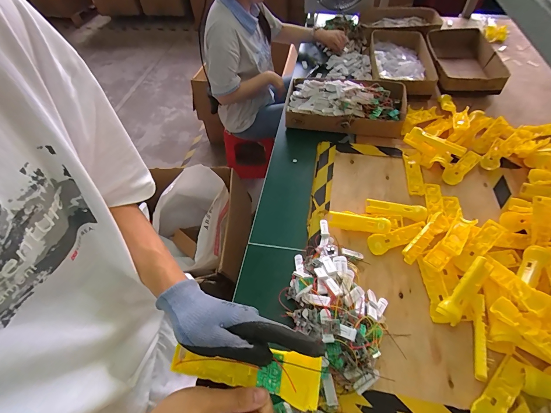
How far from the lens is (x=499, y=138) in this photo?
84.4 cm

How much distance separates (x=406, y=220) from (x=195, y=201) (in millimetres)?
981

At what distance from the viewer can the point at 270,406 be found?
0.275 m

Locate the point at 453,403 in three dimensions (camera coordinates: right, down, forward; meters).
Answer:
(0.327, 0.362, 0.516)

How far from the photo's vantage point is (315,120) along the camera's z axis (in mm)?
987

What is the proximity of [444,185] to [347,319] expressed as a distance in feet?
1.667

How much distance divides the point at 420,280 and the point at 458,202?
252 millimetres

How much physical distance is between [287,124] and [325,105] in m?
0.153

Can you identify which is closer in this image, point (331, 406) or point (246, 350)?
point (246, 350)

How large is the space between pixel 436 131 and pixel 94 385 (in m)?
1.019

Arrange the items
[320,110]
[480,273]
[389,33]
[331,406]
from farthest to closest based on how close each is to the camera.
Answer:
[389,33]
[320,110]
[480,273]
[331,406]

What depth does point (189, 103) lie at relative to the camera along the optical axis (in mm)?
2380

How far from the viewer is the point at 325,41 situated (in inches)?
52.26

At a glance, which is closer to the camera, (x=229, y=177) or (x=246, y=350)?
(x=246, y=350)

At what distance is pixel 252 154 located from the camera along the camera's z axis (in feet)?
5.666

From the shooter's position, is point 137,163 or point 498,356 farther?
point 498,356

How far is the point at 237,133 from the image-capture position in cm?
147.5

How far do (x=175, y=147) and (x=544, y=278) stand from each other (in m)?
2.207

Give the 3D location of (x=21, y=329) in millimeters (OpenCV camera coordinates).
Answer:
(-213, 104, 236)

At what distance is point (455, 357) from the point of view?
1.832ft

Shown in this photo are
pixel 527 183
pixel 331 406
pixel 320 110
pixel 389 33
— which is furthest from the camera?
pixel 389 33

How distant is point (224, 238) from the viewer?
117.2 cm

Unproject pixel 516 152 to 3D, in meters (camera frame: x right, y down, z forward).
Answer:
(0.677, -0.152, 0.790)
